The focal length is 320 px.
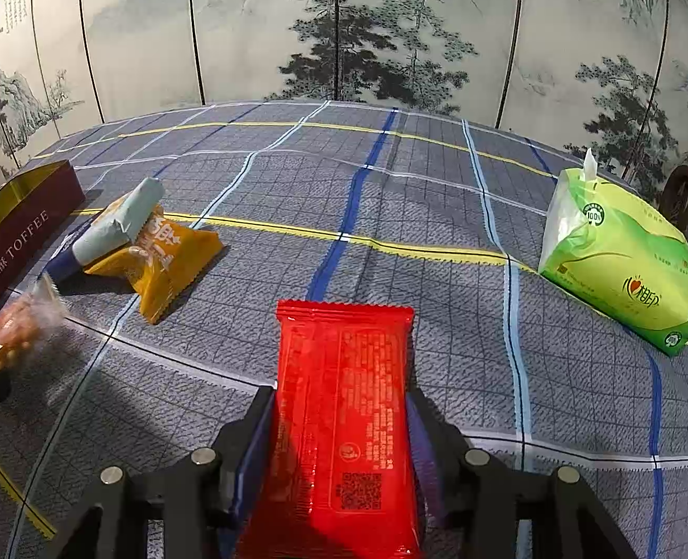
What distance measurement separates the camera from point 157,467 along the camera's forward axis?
0.315ft

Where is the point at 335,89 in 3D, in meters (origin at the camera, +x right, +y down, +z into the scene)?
(-0.021, -0.558, 0.822)

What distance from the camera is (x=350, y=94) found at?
0.827m

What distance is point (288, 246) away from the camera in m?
0.190

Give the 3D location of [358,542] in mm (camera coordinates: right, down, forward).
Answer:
(5, 77, 72)

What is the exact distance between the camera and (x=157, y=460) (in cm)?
9.8

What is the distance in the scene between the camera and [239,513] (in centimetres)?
5.6

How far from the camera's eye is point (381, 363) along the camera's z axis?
0.121 m

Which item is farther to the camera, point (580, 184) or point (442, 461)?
point (580, 184)

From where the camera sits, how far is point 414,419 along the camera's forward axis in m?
0.096

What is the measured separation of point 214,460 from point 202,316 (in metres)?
0.097

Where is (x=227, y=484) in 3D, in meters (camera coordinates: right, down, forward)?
(-0.028, 0.048, 0.061)

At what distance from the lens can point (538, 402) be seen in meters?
0.119

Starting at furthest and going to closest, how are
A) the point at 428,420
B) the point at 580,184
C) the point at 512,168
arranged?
the point at 512,168
the point at 580,184
the point at 428,420

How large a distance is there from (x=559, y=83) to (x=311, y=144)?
87.4 centimetres

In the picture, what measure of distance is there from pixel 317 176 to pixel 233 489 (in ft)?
0.748

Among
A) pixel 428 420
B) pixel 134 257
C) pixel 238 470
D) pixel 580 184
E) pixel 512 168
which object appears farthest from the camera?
pixel 512 168

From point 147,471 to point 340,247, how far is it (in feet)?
0.506

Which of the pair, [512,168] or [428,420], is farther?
[512,168]

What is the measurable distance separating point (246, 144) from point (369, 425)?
312 millimetres

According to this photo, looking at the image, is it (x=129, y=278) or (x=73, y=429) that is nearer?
(x=73, y=429)

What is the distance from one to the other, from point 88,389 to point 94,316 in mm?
51

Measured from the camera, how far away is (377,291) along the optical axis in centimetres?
16.5
